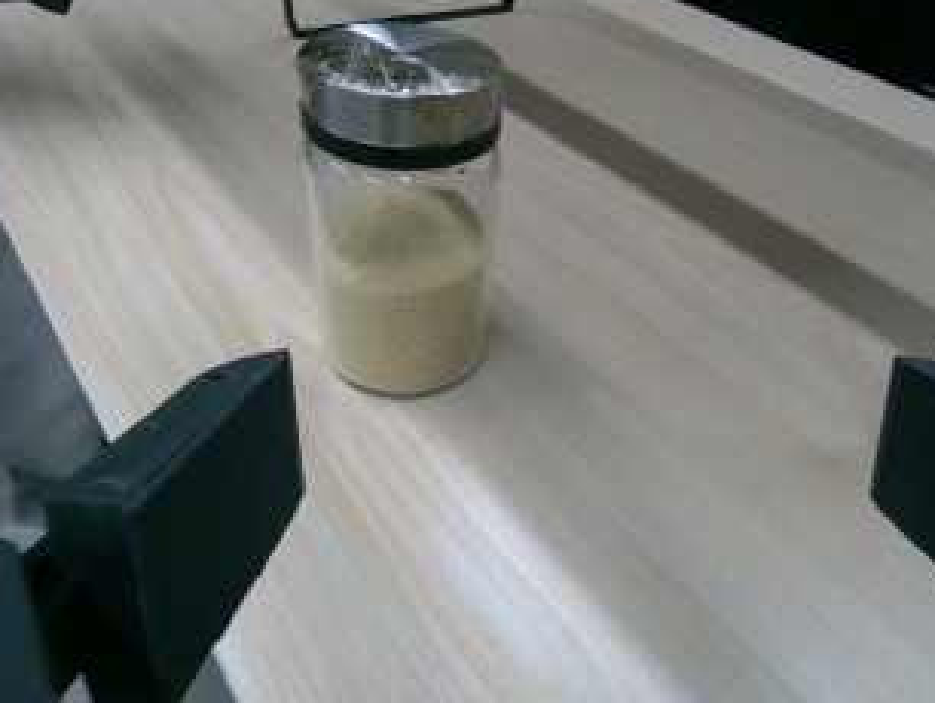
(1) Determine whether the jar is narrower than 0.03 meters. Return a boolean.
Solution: false
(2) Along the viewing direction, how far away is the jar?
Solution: approx. 0.218 meters
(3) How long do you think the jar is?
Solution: approx. 0.141 meters
